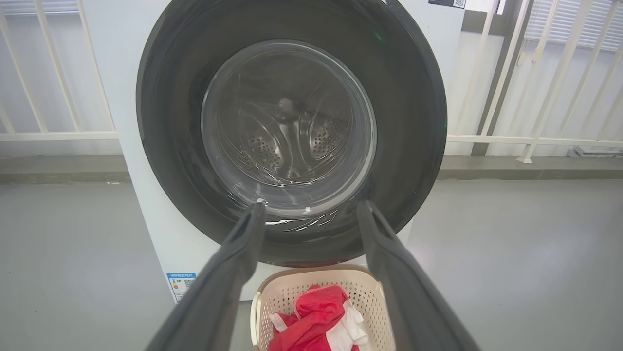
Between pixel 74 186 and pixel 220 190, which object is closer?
pixel 220 190

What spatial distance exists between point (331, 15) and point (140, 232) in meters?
0.942

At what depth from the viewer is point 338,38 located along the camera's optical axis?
0.339 m

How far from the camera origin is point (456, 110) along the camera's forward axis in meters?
1.377

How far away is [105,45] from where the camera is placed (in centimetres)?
33.1

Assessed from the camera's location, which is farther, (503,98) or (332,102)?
(503,98)

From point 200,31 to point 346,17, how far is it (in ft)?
0.661

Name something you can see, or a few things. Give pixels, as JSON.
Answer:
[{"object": "door glass", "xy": [289, 122]}]

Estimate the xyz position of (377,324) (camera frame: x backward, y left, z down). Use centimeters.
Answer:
(-50.8, -14.3, 33.6)

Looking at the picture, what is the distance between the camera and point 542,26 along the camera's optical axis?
1.121 meters

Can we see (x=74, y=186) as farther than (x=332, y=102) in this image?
Yes

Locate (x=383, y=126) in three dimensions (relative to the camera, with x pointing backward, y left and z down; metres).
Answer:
(-0.384, -0.117, -0.070)

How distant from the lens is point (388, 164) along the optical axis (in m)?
0.395

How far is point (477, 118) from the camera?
1.438 metres

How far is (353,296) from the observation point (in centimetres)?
57.4

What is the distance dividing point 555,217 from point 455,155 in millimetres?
677

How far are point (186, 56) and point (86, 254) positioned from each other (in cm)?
82.4

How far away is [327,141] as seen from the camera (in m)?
0.453
